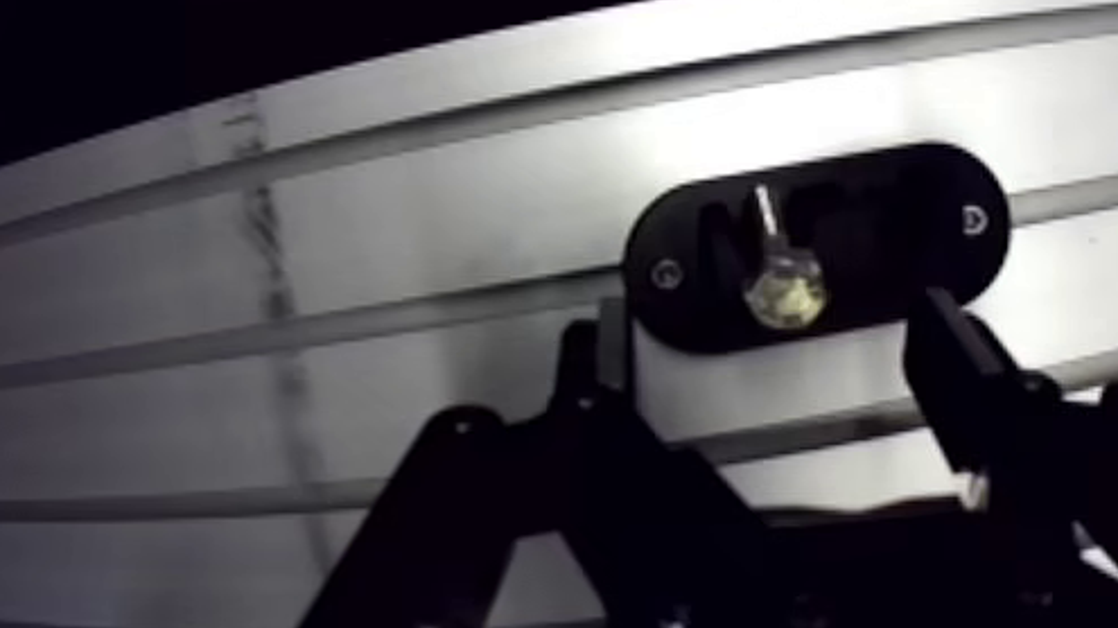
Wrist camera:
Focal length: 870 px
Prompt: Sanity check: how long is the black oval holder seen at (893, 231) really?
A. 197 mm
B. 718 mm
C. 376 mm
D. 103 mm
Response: D.

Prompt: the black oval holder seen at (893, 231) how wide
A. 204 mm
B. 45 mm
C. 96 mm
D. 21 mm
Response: B.

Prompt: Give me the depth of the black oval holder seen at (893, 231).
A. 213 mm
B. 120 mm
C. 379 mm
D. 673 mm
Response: A.

